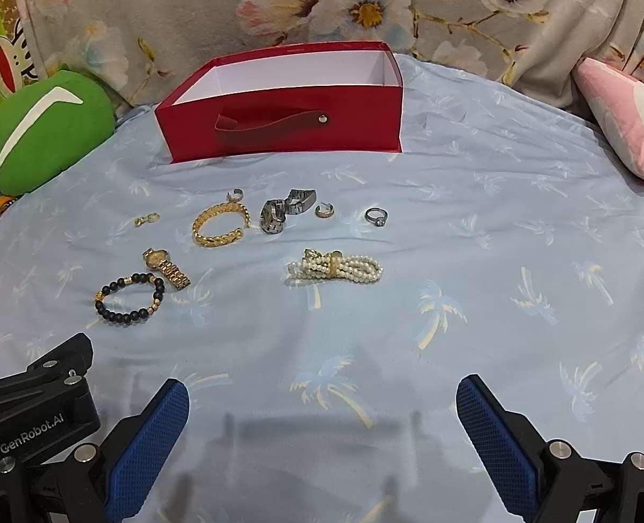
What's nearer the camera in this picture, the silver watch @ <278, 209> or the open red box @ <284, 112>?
The nearer one is the silver watch.
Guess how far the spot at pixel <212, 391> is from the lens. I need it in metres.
It's about 0.187m away.
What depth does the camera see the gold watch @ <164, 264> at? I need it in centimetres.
That's 26.9cm.
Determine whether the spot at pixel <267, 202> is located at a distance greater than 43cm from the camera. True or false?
false
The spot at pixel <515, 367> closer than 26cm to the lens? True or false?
true
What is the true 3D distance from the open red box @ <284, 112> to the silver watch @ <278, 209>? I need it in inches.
It's about 6.1in.
